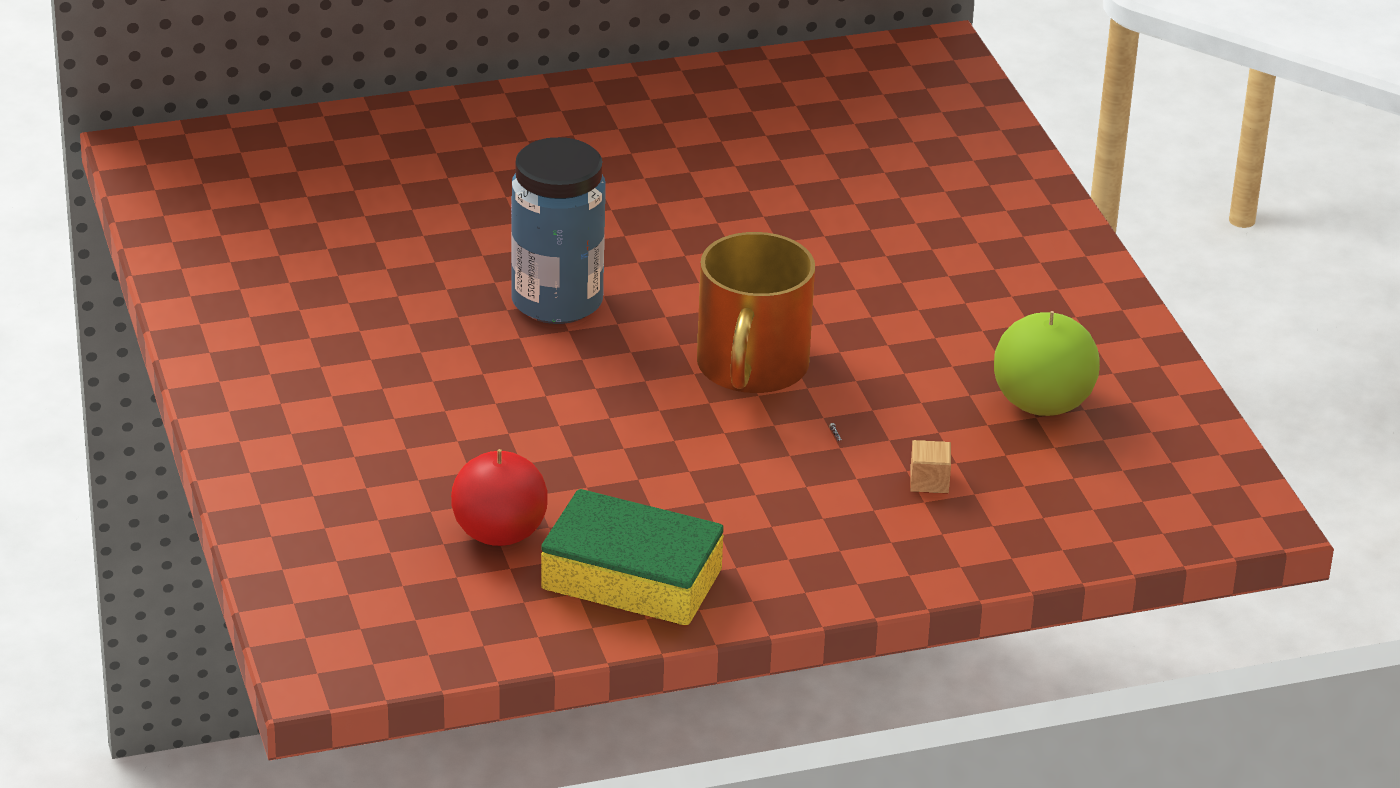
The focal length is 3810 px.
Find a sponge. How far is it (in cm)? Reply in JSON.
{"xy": [632, 556], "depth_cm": 243.5}
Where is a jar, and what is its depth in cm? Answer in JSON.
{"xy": [558, 230], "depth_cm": 265.3}
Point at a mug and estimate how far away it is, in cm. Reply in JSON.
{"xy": [755, 312], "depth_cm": 260.7}
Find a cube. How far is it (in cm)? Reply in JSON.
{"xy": [930, 466], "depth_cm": 254.7}
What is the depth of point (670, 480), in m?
2.563
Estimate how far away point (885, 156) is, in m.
2.901
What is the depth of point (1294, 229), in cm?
401.7
